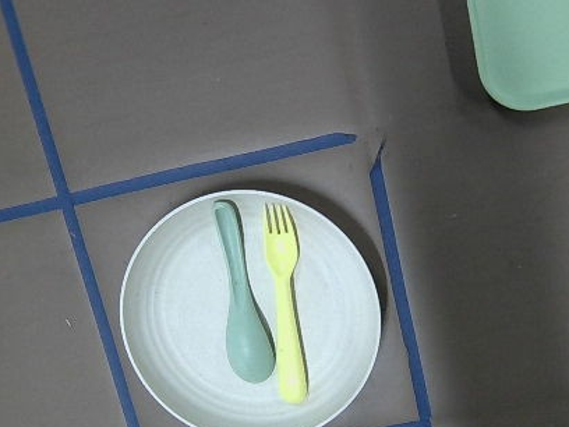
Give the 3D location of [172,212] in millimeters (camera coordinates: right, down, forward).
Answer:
(-82, 0, 487)

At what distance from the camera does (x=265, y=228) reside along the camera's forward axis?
494 mm

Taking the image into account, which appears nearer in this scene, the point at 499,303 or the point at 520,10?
the point at 520,10

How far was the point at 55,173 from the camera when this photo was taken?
0.520 meters

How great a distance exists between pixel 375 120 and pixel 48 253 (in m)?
0.280

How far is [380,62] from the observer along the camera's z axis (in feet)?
1.549

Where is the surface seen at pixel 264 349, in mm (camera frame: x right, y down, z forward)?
(-16, 108, 512)

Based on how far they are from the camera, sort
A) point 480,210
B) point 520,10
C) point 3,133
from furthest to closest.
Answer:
point 3,133
point 480,210
point 520,10

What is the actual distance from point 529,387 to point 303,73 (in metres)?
0.300

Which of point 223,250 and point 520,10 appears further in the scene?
point 223,250

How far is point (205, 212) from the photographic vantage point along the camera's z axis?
1.644 ft

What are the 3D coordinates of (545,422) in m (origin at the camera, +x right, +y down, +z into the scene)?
(0.209, 0.167, 0.496)

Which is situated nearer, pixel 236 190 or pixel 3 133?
pixel 236 190

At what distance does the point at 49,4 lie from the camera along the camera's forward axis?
499 mm

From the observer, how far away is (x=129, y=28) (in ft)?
1.621

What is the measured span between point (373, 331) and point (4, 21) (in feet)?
1.189

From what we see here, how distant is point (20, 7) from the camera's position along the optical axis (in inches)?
19.79

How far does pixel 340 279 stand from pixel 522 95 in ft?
0.626

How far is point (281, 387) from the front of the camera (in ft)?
1.666

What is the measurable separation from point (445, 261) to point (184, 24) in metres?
0.262

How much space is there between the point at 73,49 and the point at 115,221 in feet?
0.431

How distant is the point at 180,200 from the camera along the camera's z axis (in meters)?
0.513

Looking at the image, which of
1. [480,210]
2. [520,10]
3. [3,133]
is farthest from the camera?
[3,133]
